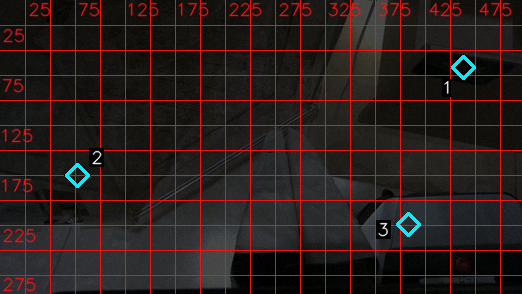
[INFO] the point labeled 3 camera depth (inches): 17.0
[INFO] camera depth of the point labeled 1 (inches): 12.0
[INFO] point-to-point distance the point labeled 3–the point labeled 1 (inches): 10.0
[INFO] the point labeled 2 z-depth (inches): 19.9
